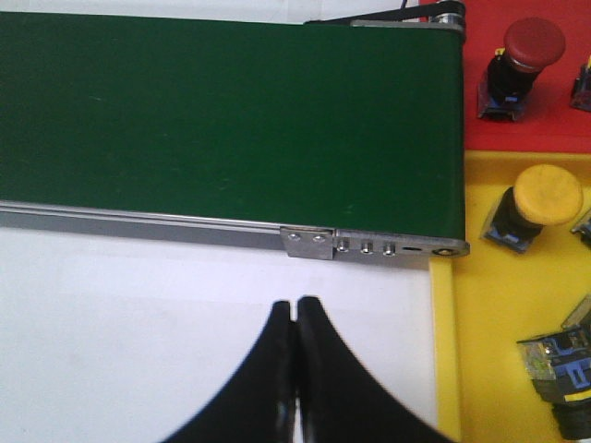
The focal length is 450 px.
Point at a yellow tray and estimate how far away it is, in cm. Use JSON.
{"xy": [512, 297], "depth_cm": 32.1}
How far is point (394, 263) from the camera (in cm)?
33.6
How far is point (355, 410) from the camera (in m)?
0.068
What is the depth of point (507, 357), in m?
0.309
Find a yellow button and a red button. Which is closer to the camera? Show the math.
Yellow button: pixel (548, 193), depth ≈ 26.5 cm
Red button: pixel (534, 41), depth ≈ 29.7 cm
Depths: 26.5 < 29.7
Closer to the camera: yellow button
